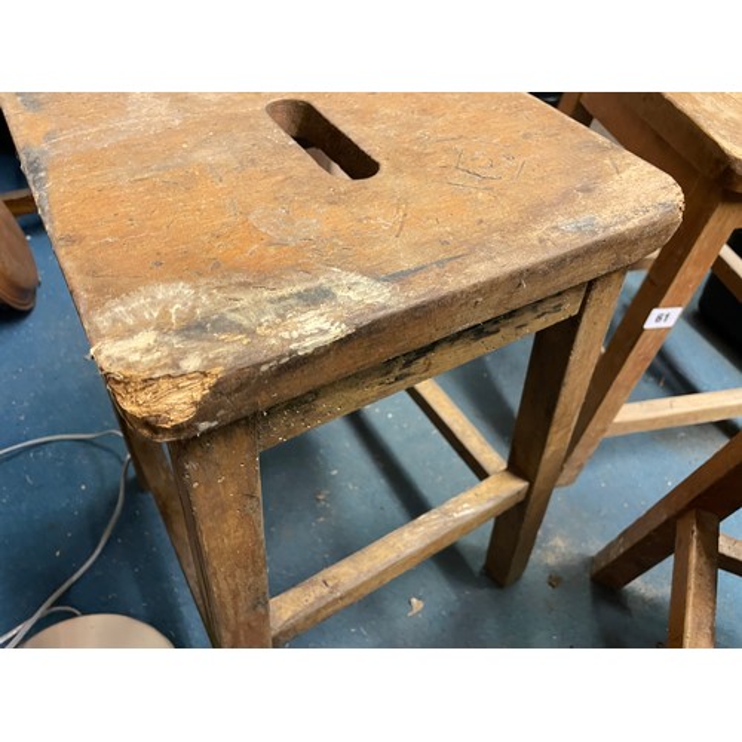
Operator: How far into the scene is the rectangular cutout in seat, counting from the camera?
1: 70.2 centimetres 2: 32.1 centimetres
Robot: 1
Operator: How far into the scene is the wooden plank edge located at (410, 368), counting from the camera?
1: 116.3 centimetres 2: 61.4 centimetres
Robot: 2
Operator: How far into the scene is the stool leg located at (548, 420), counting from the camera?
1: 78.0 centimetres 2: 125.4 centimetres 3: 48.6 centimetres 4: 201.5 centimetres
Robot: 1
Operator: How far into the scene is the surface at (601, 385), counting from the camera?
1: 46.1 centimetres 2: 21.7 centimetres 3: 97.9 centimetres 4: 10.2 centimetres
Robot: 3
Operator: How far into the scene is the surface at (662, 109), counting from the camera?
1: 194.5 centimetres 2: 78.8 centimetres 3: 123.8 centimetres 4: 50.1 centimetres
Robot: 2
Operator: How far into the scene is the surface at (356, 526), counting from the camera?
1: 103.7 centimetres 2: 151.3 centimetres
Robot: 1
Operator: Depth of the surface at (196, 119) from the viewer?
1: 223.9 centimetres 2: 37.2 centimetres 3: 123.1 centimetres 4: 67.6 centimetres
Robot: 4
